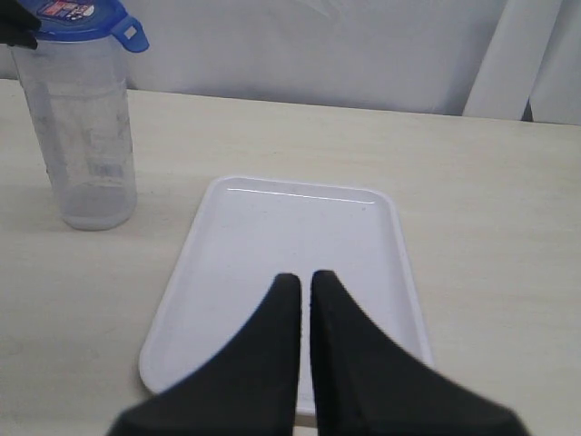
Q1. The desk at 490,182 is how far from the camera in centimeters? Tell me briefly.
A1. Its depth is about 55.7 cm.

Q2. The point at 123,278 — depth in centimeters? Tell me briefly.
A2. The point at 123,278 sits about 37.0 cm away.

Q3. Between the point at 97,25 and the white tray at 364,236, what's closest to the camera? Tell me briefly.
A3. the point at 97,25

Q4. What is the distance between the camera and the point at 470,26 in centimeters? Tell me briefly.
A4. I'd say 64.9 cm.

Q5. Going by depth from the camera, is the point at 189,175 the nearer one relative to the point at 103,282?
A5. no

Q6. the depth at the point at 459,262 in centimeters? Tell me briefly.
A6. I'd estimate 42.4 cm.

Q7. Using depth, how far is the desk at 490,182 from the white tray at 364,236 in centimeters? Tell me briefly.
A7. 21.6 cm or so.

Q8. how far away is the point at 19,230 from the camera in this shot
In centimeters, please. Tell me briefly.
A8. I'd say 40.7 cm.

